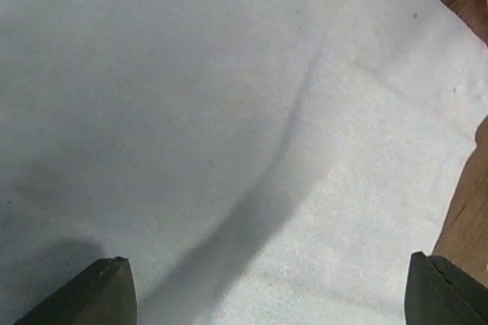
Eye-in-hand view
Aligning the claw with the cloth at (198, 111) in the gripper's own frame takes 1.5 centimeters to the left and 2.6 centimeters up.
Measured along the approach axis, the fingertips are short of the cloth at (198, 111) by 2.2 centimeters.
